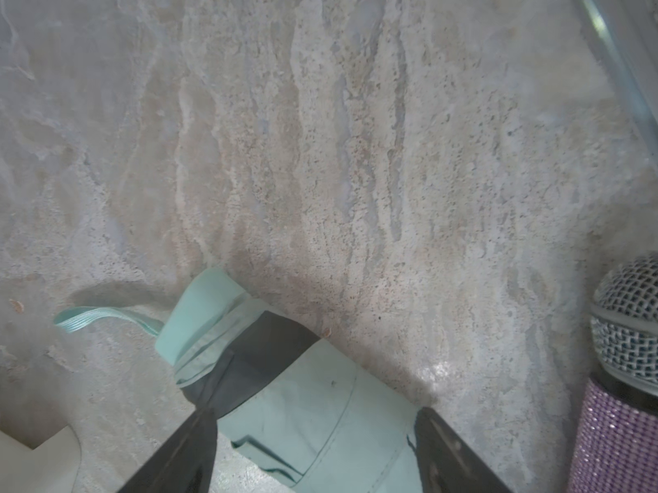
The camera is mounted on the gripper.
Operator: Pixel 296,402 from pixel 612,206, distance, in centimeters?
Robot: ~17.8cm
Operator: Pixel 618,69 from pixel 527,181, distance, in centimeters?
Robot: ~6.2cm
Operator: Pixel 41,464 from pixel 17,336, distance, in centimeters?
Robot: ~7.8cm
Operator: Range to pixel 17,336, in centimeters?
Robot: ~16.8cm
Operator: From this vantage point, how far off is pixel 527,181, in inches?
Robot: ~5.9in
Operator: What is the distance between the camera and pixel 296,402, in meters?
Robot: ~0.127m
